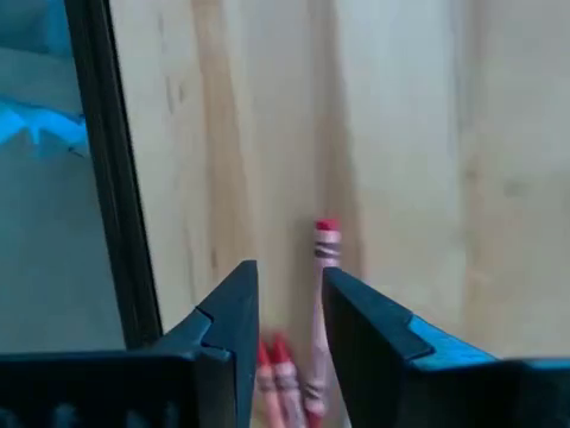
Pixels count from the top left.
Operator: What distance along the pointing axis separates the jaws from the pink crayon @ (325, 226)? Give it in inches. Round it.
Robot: 2 in
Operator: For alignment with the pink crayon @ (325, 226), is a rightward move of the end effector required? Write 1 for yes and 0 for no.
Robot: 1
